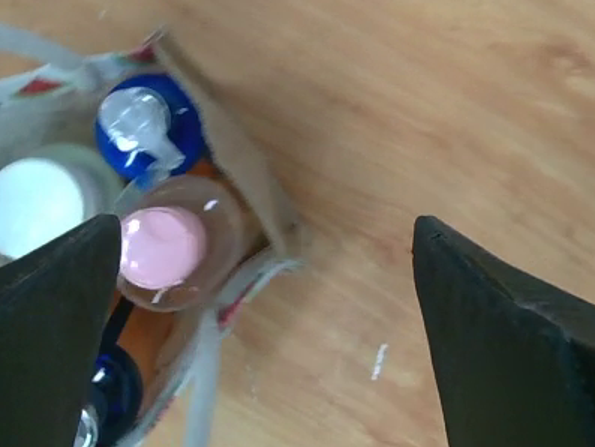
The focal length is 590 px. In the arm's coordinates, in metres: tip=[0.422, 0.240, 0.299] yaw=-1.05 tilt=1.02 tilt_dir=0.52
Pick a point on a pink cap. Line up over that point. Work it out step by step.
Pink cap: pixel (162, 246)
Where the gripper would land: (271, 239)
Offset right in the picture ≈ -0.039 m
Offset up in the picture ≈ -0.004 m
Picture right, in the arm's axes = (cos(yaw), sin(yaw)) = (cos(-1.05), sin(-1.05)) = (0.498, -0.867)
Picture up, in the arm's axes = (-sin(yaw), cos(yaw)) = (0.867, 0.498)
Move = offset right × picture right + offset up × picture up = -0.039 × (0.498, -0.867) + (-0.004) × (0.867, 0.498) = (-0.023, 0.032) m
Goal = tip + move = (0.422, 0.240) + (-0.023, 0.032) = (0.399, 0.272) m
Distance to move = √((-0.023)² + 0.032²) = 0.039 m
Lined up to begin with (within 0.02 m)? 0.039 ≥ 0.02, so no
